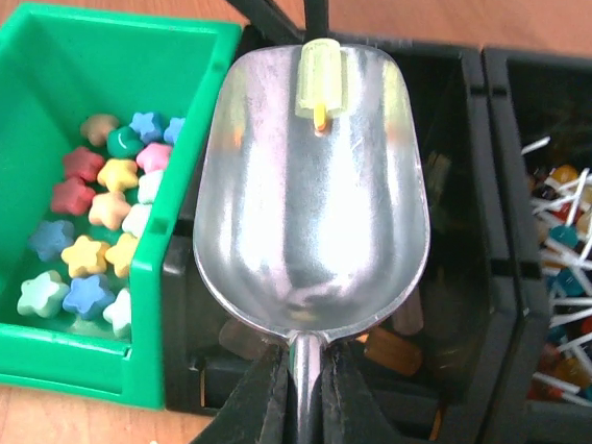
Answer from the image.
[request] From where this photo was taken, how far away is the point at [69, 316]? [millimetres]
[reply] 203 millimetres.
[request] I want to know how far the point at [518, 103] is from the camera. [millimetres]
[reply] 207 millimetres.
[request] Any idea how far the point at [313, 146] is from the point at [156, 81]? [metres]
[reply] 0.153 metres.
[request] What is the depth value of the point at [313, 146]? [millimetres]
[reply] 119 millimetres.
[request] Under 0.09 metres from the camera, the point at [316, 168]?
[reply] No.
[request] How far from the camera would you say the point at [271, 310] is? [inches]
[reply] 3.7 inches.
